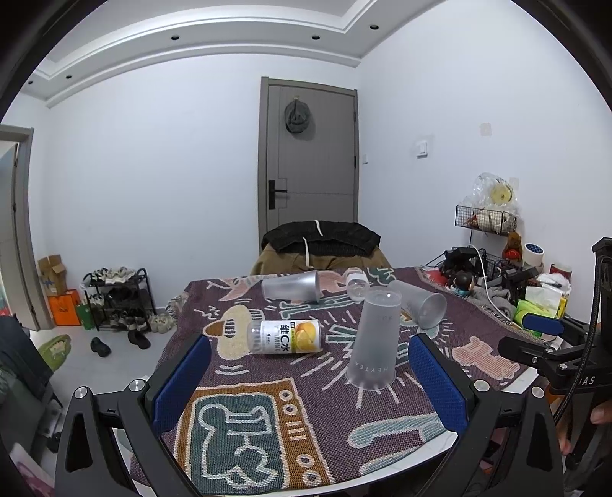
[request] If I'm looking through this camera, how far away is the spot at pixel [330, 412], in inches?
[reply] Its depth is about 11in.
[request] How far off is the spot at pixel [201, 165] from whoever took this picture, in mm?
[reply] Around 1613mm.
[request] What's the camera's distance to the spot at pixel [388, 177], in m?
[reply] Around 1.59m.
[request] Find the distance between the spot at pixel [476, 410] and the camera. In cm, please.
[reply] Somewhere near 5cm.
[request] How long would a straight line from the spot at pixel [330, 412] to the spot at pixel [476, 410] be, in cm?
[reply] Roughly 28cm.
